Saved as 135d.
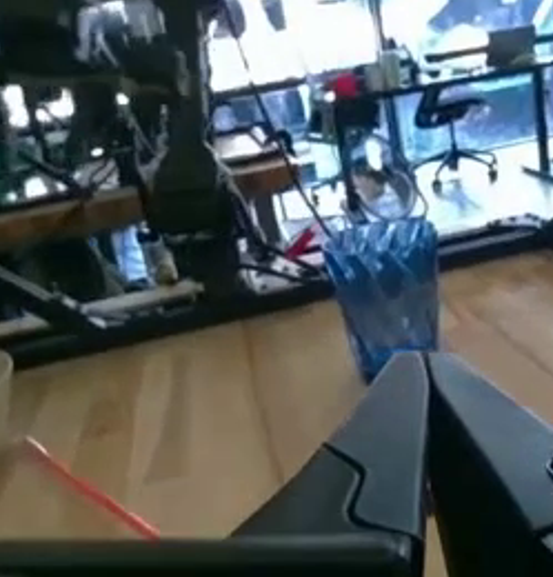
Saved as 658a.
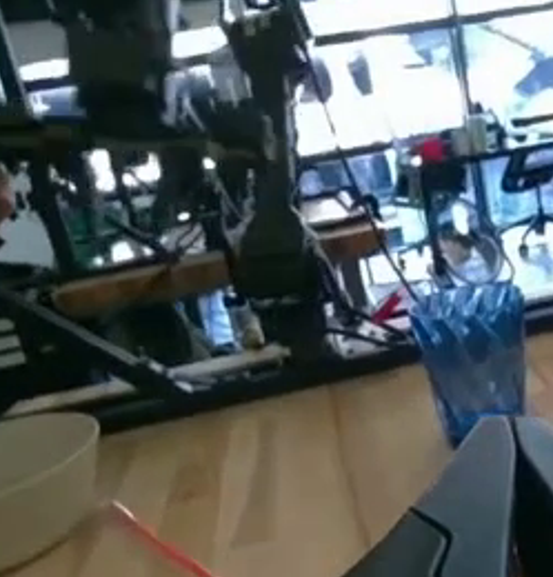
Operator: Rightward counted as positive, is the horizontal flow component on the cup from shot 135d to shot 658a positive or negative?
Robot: positive
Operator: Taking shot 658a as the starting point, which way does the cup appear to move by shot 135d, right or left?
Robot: left
